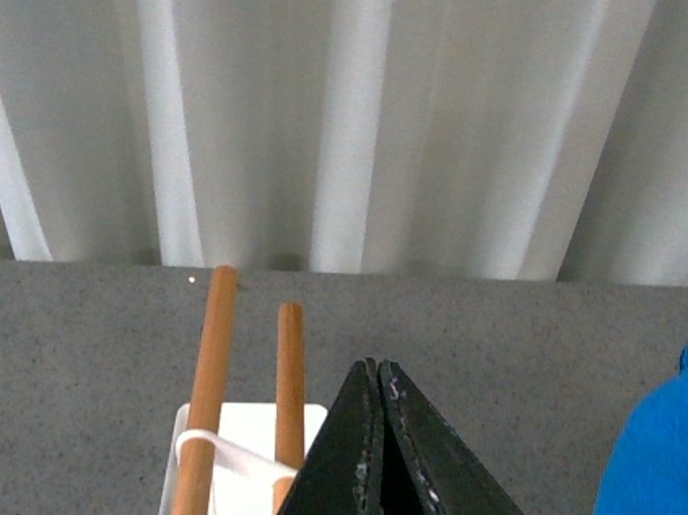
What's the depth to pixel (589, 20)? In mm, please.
470 millimeters.

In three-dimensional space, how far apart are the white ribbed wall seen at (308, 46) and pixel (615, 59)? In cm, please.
23.0 centimeters.

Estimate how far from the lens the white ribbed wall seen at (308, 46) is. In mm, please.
507 millimeters.

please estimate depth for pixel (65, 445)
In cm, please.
43.0 centimeters.

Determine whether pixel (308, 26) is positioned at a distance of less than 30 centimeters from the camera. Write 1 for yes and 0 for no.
0

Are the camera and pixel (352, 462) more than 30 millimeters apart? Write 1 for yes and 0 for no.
1

